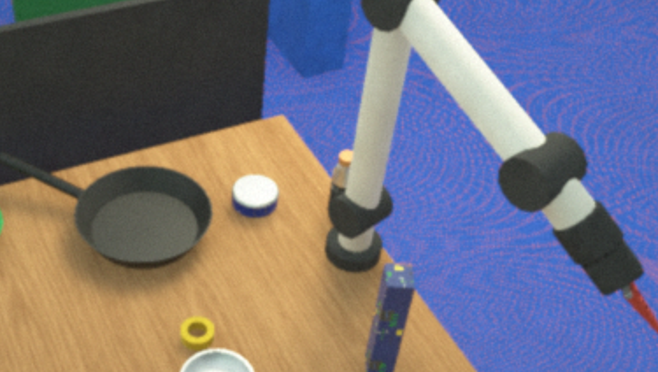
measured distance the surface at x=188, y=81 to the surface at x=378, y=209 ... 1.8ft
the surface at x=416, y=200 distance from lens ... 9.2ft
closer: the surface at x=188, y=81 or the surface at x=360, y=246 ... the surface at x=360, y=246
